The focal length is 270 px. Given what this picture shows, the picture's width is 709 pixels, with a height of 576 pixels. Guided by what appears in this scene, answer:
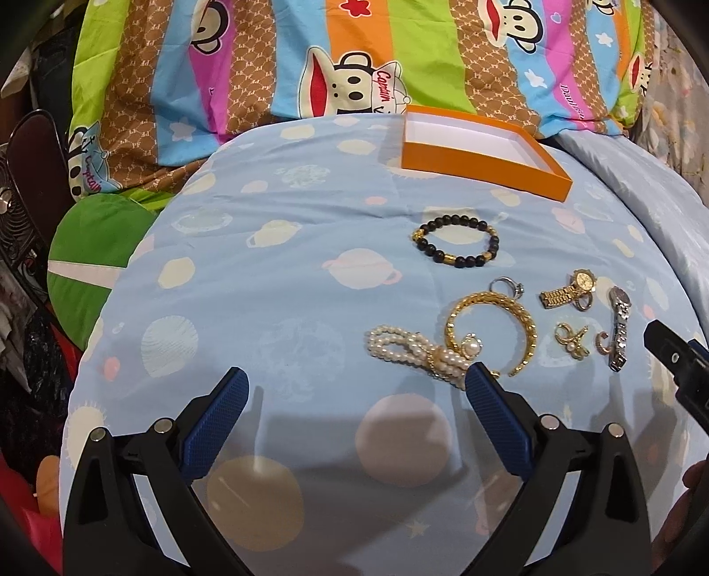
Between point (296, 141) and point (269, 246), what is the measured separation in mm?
203

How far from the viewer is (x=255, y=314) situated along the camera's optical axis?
0.528ft

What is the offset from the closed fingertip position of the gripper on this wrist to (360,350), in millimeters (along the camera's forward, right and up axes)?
(14, 3, 1)

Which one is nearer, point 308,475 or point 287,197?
point 308,475

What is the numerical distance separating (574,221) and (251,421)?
0.340 metres

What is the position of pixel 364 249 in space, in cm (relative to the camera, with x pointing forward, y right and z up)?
(19.3, 0.7, 2.7)

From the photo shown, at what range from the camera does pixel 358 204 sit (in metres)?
0.229

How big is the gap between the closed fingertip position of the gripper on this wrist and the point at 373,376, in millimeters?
16

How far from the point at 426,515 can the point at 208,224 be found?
0.884 ft

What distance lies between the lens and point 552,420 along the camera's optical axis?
0.063 m

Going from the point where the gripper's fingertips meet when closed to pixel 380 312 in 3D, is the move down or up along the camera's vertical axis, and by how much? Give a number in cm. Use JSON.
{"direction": "up", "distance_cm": 2.0}

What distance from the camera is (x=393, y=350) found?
0.469ft

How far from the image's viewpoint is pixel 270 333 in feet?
0.500

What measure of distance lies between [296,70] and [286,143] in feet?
0.834

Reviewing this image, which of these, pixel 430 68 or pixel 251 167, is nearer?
pixel 251 167

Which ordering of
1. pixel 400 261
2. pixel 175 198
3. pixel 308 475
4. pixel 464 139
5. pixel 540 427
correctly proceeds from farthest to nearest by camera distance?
pixel 464 139 > pixel 175 198 > pixel 400 261 > pixel 308 475 > pixel 540 427

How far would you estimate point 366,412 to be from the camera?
12.4 centimetres

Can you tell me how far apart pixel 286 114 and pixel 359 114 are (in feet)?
0.486

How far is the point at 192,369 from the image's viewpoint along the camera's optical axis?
137 mm

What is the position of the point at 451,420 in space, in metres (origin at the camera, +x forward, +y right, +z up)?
(0.118, 0.048, -0.066)

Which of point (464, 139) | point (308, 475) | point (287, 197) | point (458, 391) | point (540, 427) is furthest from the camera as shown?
point (464, 139)

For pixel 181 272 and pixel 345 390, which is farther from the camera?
pixel 181 272

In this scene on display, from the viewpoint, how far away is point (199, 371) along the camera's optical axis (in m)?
0.136

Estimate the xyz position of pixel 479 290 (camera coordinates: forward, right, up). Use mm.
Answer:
(167, 83, -2)

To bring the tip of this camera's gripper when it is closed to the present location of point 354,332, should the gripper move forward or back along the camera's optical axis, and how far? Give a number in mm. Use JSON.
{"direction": "forward", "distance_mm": 21}

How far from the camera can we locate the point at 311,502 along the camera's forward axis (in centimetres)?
9.6

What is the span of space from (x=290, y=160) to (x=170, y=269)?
18.5 cm
